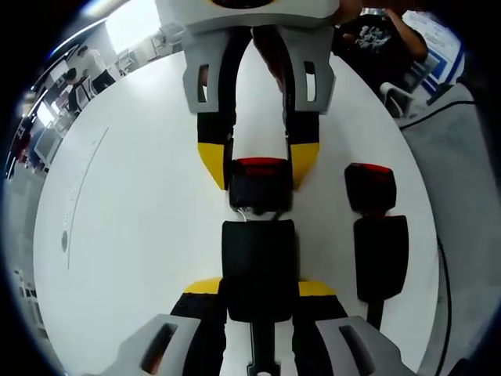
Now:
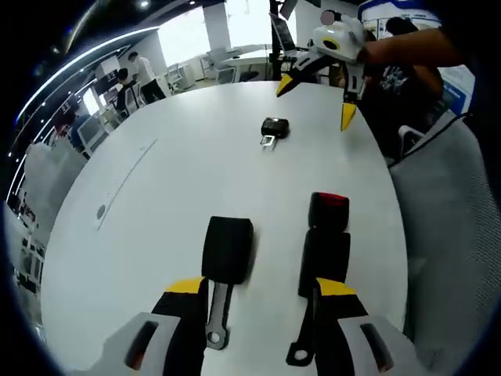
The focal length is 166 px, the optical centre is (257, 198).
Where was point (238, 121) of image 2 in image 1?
hidden
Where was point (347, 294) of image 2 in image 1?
on the gripper
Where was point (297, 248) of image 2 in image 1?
[346, 245]
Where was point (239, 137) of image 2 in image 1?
hidden
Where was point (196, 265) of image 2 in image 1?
hidden
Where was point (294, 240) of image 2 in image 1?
[339, 234]
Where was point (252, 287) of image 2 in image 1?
hidden
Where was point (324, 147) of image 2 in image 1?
[331, 105]
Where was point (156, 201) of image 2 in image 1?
[120, 214]
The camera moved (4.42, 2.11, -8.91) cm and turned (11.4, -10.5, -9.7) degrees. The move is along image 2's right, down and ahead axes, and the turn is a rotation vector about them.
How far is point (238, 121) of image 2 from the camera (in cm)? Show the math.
In image 1: hidden, so can't triangulate
Estimated depth ≈ 39.6 cm
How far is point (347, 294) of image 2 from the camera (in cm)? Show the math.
In image 1: it moves with the camera, so can't triangulate
Estimated depth ≈ 7.5 cm
